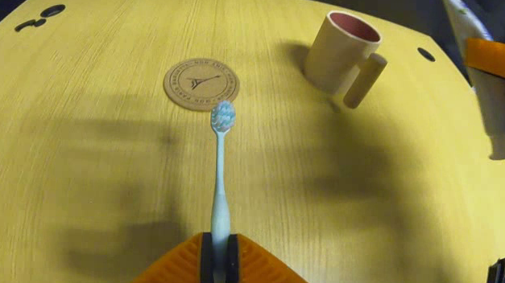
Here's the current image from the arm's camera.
[INFO] the round cork coaster width across: 9.1 centimeters.
[INFO] range the toothbrush at [221, 120] to the round cork coaster at [200, 82]: 14.8 centimeters.
[INFO] the beige cup or the toothbrush at [221, 120] farther away: The beige cup.
